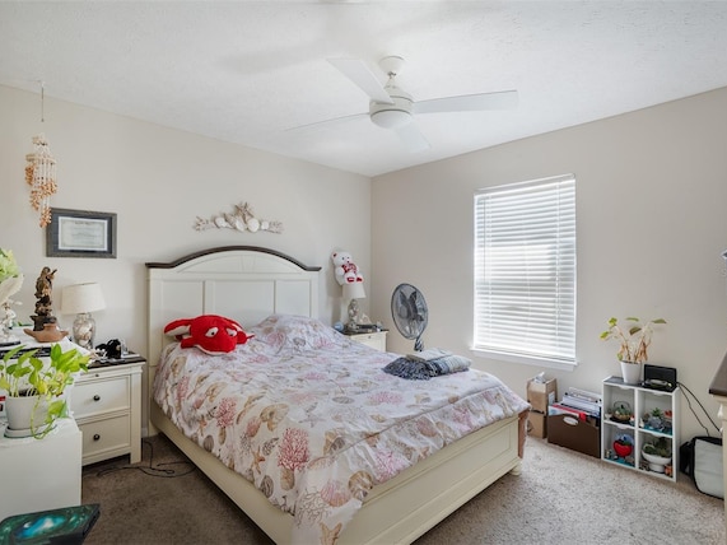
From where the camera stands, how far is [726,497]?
1.26 m

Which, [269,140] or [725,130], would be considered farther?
[269,140]

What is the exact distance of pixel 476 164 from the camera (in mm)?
3832

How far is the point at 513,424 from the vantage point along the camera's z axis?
98.7 inches

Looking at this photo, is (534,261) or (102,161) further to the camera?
(534,261)

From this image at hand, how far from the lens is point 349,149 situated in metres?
3.83

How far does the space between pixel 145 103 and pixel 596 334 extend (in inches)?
154

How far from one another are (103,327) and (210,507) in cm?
162

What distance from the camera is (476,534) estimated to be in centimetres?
195

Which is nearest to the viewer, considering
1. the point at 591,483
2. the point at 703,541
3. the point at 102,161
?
the point at 703,541

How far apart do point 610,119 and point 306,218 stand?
2.89 meters

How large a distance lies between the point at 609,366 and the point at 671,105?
6.44 feet

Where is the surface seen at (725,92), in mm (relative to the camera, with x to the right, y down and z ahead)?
(2389, -1191, 2558)

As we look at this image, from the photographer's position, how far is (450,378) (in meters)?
2.41

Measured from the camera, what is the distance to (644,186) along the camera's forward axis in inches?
113

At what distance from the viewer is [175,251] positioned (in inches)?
129

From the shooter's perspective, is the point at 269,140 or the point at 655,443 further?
the point at 269,140

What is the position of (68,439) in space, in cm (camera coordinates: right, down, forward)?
(-109, 62, 140)

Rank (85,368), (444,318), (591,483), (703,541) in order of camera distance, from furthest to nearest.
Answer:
(444,318) > (591,483) > (703,541) > (85,368)

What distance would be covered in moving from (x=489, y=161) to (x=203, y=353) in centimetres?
308

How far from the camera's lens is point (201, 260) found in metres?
3.31

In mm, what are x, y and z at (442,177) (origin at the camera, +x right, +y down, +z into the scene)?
(847, -1021, 4128)

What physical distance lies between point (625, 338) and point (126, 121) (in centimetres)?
424
